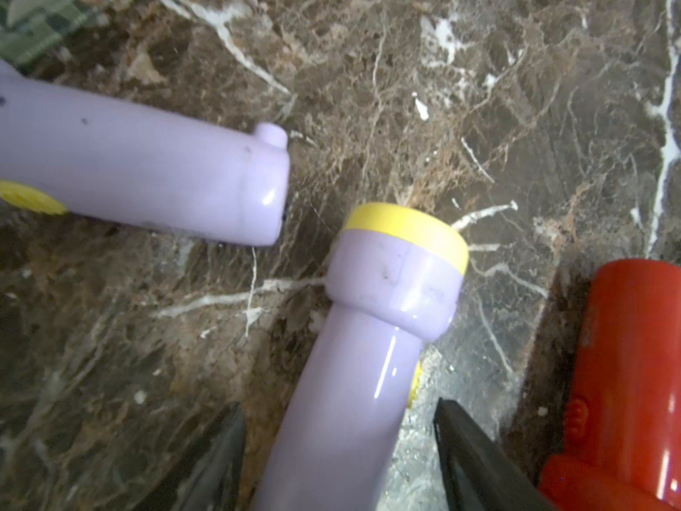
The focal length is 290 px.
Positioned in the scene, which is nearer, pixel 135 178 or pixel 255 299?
pixel 135 178

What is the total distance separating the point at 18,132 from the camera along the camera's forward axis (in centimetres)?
7.6

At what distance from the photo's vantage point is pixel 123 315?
10.5 cm

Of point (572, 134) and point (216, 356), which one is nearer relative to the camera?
point (216, 356)

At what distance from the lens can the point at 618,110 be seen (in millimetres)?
178

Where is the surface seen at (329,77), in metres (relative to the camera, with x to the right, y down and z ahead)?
(-0.005, -0.081, 0.140)

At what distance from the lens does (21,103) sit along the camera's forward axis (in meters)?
0.076

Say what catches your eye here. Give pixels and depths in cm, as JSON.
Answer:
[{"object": "lilac flashlight", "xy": [377, 331], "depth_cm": 8.5}, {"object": "red flashlight", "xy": [633, 376], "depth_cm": 11.2}]

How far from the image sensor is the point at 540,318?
0.141 metres

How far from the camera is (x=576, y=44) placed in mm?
179

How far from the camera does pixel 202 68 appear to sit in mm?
127

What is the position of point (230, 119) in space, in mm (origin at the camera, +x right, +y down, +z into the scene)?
(-49, -56, 126)

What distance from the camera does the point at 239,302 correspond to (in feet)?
0.374

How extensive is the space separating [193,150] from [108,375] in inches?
3.18

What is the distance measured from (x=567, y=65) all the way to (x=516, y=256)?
0.409 ft

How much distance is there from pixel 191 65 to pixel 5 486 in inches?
6.19

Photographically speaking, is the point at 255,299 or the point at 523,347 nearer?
the point at 255,299

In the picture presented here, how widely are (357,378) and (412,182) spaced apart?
93 mm
